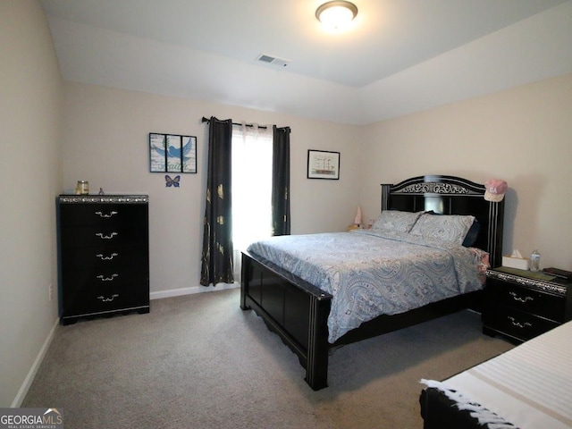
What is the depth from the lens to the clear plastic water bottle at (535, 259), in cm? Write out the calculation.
Opposite edges: (535, 249), (535, 271)
Actual size across the view ≈ 19.9 cm
Size in pixels = 271 − 249 = 22 px
Focal length ≈ 280 px
Distance from the camera = focal length × actual size / size in pixels = 280 × 19.9 / 22 = 253.3 cm
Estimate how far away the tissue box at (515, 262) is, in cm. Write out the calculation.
Opposite edges: (502, 261), (529, 264)
Actual size across the view ≈ 25.9 cm
Size in pixels = √((529 − 502)² + (264 − 261)²) = 27 px
Distance from the camera = focal length × actual size / size in pixels = 280 × 25.9 / 27 = 268.6 cm
